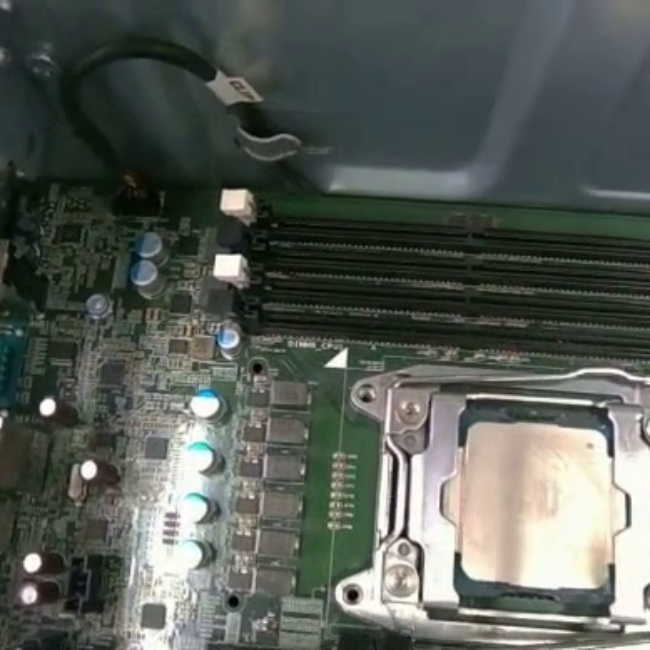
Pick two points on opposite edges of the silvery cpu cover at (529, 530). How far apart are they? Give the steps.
Actual span: about 7.5 cm
Edge pixels: (527, 648), (532, 374)
Apparent span = sqrt((532 - 527)^2 + (648 - 374)^2) = 274 px
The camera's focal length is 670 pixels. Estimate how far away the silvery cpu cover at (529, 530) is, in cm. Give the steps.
Distance = focal length * actual span / apparent span = 670 * 7.5 / 274 = 18.3 cm
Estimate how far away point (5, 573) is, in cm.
18.0
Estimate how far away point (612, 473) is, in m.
0.179
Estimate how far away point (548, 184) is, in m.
0.193
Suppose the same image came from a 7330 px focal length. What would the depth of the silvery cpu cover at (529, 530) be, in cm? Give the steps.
Distance = focal length * actual span / apparent span = 7330 * 7.5 / 274 = 200.6 cm
